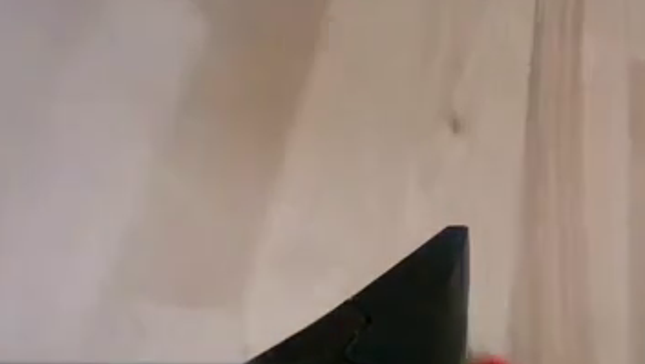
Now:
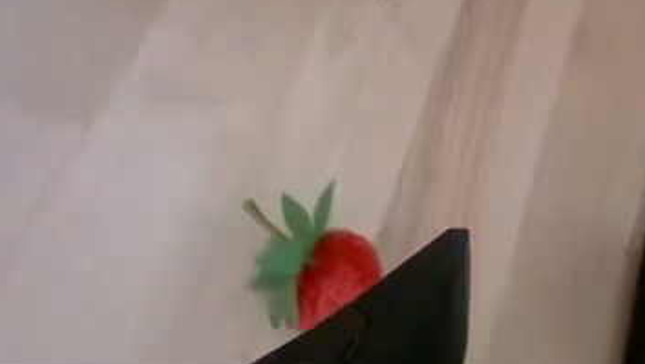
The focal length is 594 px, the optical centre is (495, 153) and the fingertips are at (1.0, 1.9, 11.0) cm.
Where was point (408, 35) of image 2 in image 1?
[487, 159]
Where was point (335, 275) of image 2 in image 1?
out of view
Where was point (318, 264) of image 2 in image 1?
out of view
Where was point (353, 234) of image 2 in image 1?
[492, 359]
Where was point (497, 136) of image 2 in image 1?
[587, 237]
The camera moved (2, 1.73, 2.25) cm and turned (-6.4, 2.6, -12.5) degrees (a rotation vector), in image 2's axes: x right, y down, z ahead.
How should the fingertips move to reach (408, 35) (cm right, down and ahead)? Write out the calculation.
Match in image 1: (487, 159)
Lens distortion: small
Without the rotation = (487, 159) rotated by (6.4, -2.6, 12.5) degrees = (466, 88)
Shift in x = 466 - 408 = 58 px
Pixels from centre = 466 - 495 = -29 px
Depth = (focal length * move right - pixels from centre * move ahead) / shift = (594 * 2 - (-29) * 2.25) / 58 = (1188 - (-65.25)) / 58 = 1253.25 / 58 = 21.6 cm
Right of the camera = (x - centre x) * depth / focal length = (408 - 495) * 21.6 / 594 = -3.2 cm
Down from the camera = (y - centre y) * depth / focal length = (35 - 153) * 21.6 / 594 = -4.3 cm
From the fingertips = (right, down, depth) - fingertips = (-3.2, -4.3, 21.6) - (1.0, 1.9, 11.0) = (-4.2, -6.2, 10.6) cm
Would the fingertips close on that exact spot? no
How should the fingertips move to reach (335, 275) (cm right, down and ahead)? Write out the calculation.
Match in image 1: out of view, so can't triangulate
Depth ~ 15.6 cm
Right of the camera = (x - centre x) * depth / focal length = (335 - 495) * 15.6 / 594 = -4.2 cm
Down from the camera = (y - centre y) * depth / focal length = (275 - 153) * 15.6 / 594 = 3.2 cm
From the fingertips = (right, down, depth) - fingertips = (-4.2, 3.2, 15.6) - (1.0, 1.9, 11.0) = (-5.2, 1.3, 4.6) cm
Would the fingertips close on that exact spot? no
